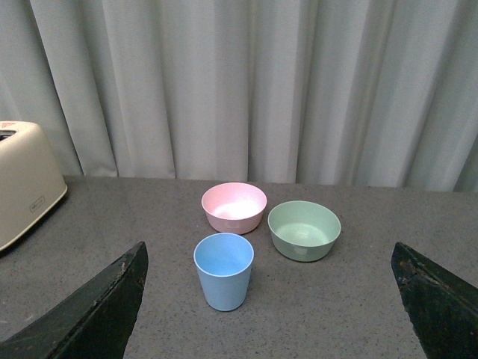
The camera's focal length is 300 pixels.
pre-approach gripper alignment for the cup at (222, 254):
left by 3.2 centimeters and down by 23.3 centimeters
